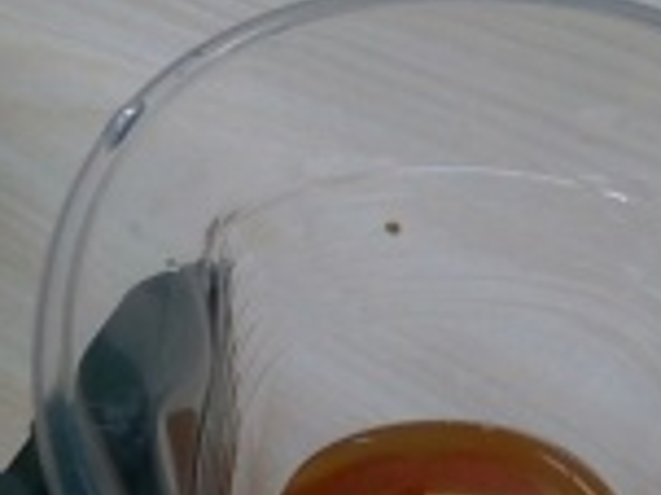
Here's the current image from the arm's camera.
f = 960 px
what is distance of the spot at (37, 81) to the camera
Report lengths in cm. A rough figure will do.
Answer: 25
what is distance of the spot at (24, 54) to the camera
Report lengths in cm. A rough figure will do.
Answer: 25
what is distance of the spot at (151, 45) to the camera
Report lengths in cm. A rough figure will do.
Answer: 25
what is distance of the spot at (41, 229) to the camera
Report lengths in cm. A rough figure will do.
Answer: 22
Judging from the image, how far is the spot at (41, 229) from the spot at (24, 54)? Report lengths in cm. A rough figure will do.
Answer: 6
